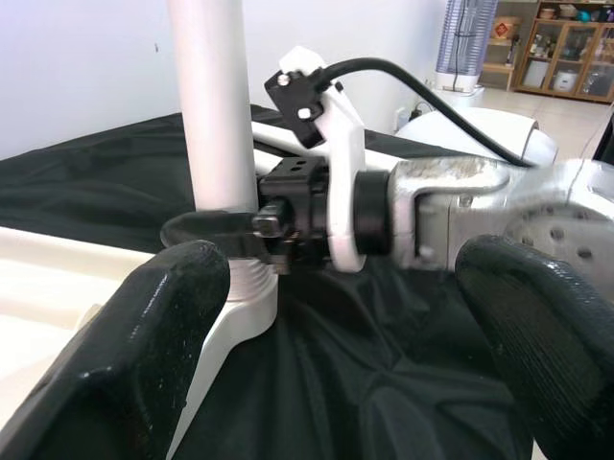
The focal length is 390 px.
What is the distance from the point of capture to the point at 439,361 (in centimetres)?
27.2

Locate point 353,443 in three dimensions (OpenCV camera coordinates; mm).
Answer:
(25, 125, 225)

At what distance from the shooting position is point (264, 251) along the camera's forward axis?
0.220 metres

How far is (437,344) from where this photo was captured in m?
0.286

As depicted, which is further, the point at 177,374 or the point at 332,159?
the point at 332,159

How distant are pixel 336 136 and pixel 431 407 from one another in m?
0.175

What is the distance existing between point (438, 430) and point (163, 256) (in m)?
0.214

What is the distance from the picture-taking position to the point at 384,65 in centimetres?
21.5

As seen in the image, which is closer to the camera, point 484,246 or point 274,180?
point 484,246

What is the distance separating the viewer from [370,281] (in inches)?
13.11

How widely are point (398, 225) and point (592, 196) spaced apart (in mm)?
83

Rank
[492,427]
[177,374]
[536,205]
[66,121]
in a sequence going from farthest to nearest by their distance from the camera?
[66,121]
[492,427]
[536,205]
[177,374]

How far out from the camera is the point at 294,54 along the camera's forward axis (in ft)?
0.691

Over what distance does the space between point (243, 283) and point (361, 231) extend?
0.291 feet

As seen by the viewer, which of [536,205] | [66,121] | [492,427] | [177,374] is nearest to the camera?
[177,374]

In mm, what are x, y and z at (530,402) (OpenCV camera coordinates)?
(41, 33, 73)

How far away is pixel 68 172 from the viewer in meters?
0.493

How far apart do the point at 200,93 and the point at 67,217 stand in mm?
293

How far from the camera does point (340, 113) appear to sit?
0.205 meters

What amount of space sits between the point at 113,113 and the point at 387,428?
60.4 centimetres

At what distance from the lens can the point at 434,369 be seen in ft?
0.875

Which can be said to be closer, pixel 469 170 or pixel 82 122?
pixel 469 170

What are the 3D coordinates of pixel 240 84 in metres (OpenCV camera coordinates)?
(-0.039, -0.079, 0.214)
